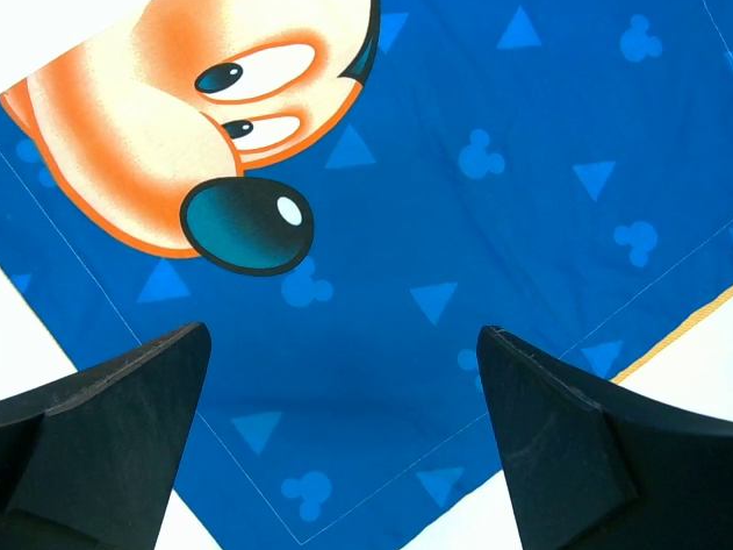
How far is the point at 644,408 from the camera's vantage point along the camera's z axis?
0.260 feet

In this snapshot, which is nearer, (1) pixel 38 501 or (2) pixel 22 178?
(1) pixel 38 501

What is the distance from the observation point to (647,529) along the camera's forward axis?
0.07 meters

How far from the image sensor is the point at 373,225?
12.57 inches

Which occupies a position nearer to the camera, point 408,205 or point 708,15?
point 408,205

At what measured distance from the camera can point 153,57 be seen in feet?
0.99

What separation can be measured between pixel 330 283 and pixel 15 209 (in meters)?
0.21

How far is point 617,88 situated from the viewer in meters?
0.34

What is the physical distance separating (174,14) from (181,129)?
78 mm

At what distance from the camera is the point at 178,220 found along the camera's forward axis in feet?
0.99

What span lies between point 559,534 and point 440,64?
310mm

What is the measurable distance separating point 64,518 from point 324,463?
0.851 ft

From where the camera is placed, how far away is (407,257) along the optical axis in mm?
323

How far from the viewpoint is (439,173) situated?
0.33 m

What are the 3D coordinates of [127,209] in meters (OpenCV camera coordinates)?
(-0.159, -0.043, 0.299)

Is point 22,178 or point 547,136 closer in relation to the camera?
point 22,178

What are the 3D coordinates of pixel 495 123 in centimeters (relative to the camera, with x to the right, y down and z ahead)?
(9.3, -10.9, 33.0)

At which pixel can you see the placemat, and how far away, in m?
(515, 227), 0.333 m
